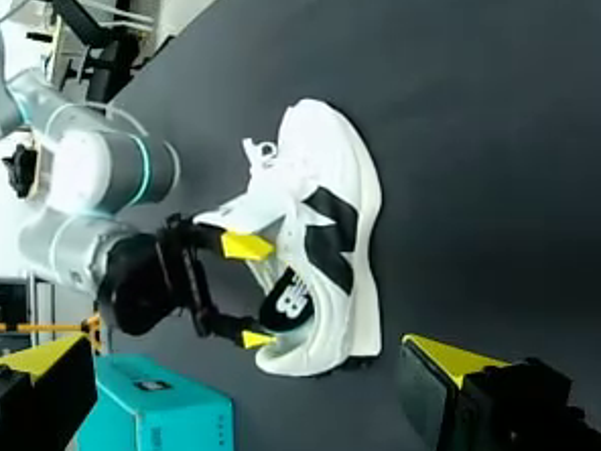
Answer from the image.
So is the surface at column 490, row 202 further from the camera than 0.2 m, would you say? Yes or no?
Yes.
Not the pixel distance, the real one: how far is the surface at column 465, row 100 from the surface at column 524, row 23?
~0.094 m.
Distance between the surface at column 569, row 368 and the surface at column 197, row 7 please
~2.727 m.
